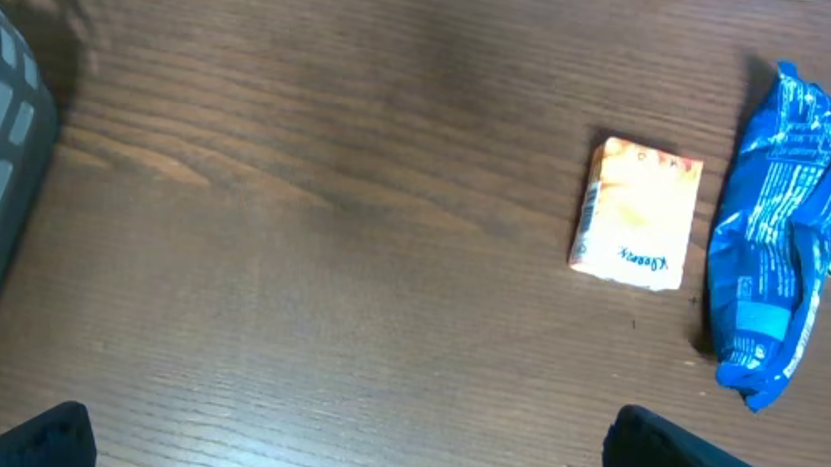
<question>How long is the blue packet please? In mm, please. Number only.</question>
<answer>174</answer>
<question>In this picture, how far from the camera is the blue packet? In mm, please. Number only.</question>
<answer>301</answer>
